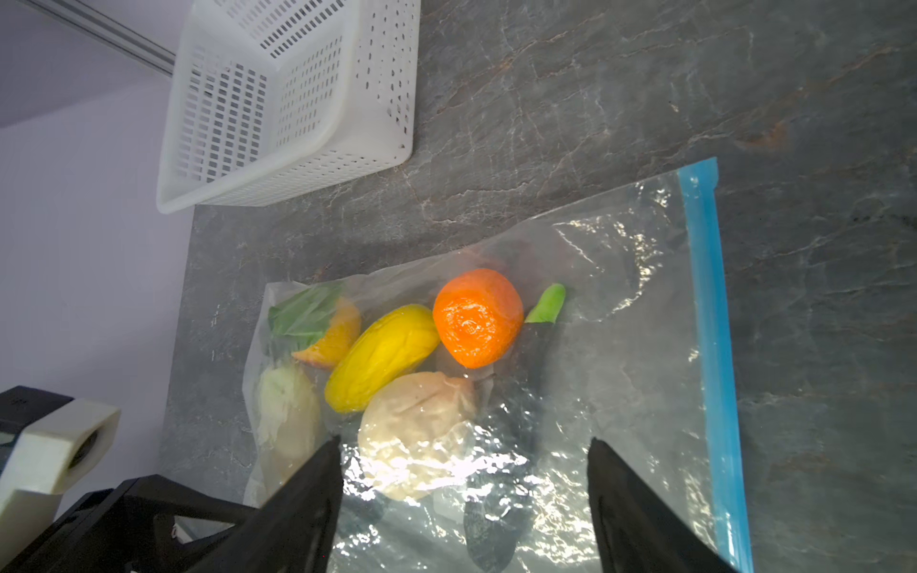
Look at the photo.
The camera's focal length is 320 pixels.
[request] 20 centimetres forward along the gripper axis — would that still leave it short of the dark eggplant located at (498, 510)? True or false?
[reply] false
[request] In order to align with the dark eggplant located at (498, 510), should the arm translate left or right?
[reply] right
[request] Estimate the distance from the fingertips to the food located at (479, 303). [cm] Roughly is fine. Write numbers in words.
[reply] eleven centimetres
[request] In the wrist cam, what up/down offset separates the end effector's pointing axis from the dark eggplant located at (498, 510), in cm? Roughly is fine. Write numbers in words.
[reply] fifteen centimetres down
